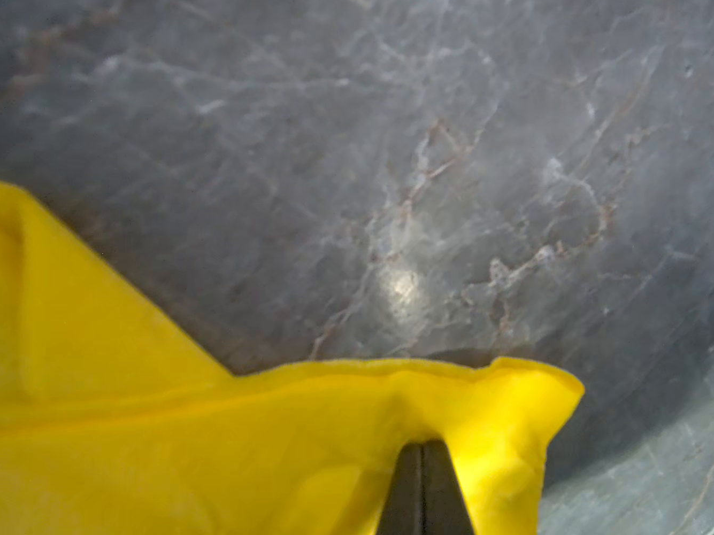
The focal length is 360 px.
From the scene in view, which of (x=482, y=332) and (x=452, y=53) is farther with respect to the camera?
(x=482, y=332)

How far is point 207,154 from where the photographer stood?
6.5 cm

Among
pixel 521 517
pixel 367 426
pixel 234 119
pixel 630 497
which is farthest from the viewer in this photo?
pixel 630 497

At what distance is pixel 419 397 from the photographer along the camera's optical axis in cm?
8.7

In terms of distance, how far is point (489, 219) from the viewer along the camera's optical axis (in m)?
0.08

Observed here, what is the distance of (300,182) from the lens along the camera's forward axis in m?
0.07

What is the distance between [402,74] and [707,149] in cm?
8.9

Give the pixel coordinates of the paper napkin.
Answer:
(175, 473)

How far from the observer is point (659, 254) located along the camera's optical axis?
0.303 ft

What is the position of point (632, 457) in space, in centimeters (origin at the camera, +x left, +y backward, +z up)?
(-10.4, -12.2, -6.7)

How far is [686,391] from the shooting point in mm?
116

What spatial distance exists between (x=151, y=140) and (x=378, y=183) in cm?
3.8

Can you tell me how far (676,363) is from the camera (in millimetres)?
110

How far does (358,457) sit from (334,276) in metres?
0.04

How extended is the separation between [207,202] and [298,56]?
2.8 cm

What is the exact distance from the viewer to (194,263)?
0.233 ft

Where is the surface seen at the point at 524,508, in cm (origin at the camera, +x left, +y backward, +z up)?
(-5.2, -10.5, -6.9)

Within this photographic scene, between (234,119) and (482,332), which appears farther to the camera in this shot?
(482,332)
